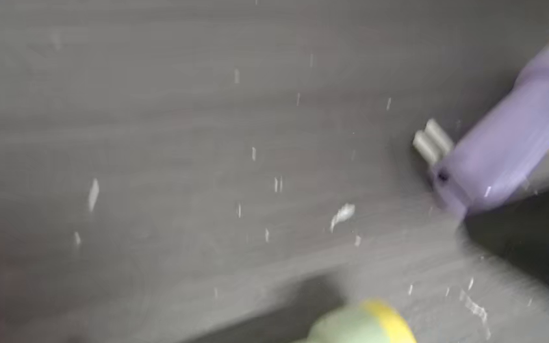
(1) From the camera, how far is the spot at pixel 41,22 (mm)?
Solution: The camera is 172 mm from the spot at pixel 41,22.
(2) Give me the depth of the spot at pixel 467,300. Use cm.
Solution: 23.2 cm from the camera.
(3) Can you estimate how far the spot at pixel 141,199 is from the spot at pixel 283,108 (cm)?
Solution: I get 7.6 cm.
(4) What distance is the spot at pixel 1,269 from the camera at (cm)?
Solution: It's about 15.2 cm away.
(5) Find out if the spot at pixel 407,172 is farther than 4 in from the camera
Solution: Yes.
